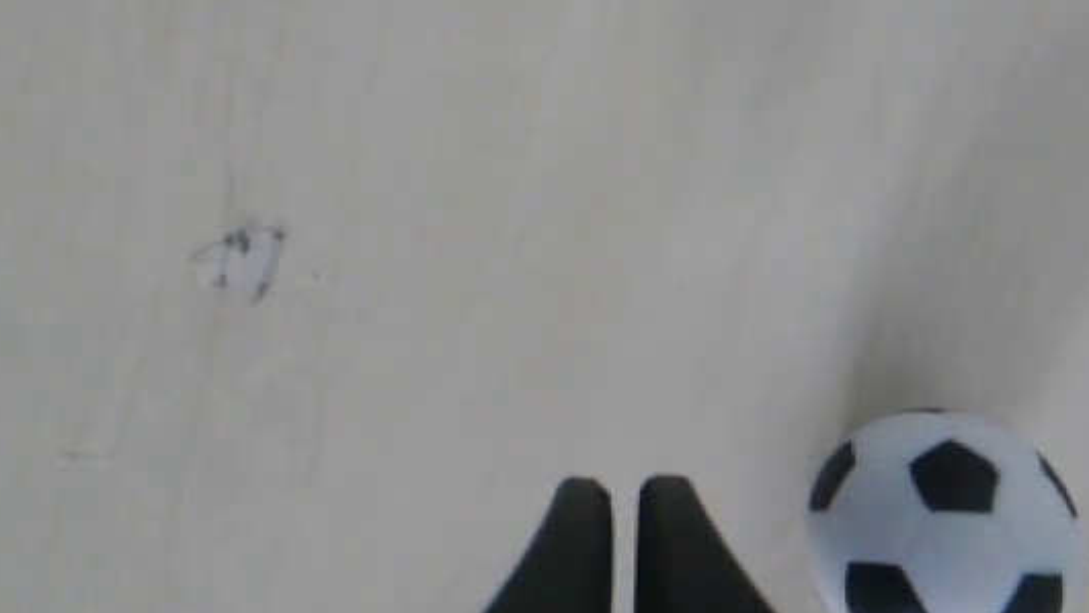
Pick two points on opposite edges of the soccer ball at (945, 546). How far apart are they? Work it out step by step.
True size ≈ 3.3 cm
Edge pixels: (813, 546), (1079, 546)
Apparent size = 1079 - 813 = 266 px
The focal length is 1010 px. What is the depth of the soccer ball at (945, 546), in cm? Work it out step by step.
Distance = focal length · true size / apparent size = 1010 · 3.3 / 266 = 12.5 cm
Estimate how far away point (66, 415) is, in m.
0.141
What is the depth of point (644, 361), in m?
0.147
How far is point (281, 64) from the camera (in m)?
0.133
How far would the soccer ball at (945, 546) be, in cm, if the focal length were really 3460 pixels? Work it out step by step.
Distance = focal length · true size / apparent size = 3460 · 3.3 / 266 = 42.9 cm
